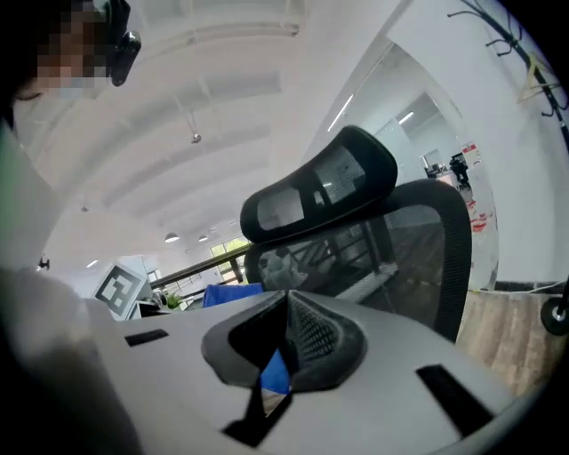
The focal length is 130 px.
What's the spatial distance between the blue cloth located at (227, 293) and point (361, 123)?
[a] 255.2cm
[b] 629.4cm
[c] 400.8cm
c
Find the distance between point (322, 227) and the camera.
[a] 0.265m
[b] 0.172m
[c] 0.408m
a
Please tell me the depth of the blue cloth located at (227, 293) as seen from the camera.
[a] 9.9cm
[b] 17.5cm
b
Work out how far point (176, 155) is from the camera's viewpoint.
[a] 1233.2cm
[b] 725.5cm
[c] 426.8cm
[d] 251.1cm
d
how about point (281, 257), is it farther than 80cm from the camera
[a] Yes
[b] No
b
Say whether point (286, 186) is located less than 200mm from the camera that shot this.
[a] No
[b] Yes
a
